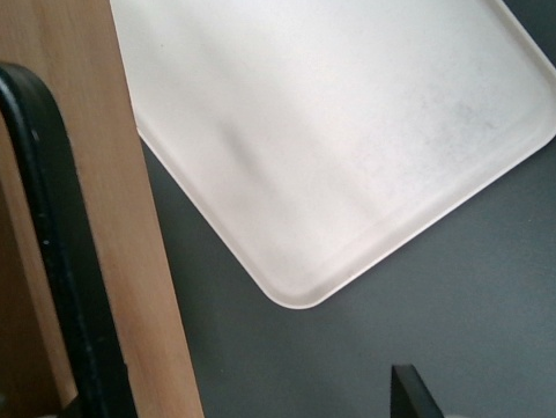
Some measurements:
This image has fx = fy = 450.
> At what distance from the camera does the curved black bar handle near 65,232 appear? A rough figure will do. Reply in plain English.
Depth: 102 mm.
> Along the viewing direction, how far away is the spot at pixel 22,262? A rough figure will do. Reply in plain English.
Maybe 132 mm.
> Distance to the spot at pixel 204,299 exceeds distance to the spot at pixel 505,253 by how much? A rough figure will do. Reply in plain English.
The spot at pixel 204,299 is 62 mm farther back.
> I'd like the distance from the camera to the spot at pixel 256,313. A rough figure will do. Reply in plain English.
Looks like 392 mm.
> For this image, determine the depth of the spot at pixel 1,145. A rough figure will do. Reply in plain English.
Approximately 133 mm.
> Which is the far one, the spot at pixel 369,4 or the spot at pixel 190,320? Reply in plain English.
Looks like the spot at pixel 190,320.
